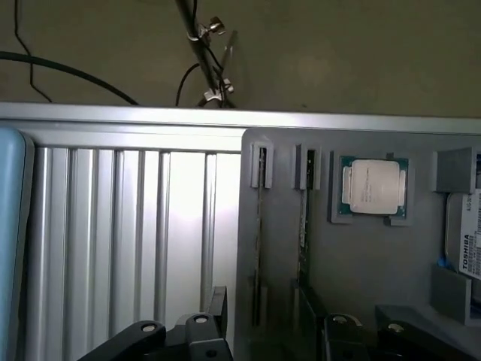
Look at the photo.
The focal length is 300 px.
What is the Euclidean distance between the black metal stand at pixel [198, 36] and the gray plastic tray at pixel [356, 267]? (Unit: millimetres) about 372 millimeters
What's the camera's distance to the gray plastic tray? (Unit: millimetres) about 243 millimeters
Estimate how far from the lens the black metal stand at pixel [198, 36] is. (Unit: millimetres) about 427 millimeters
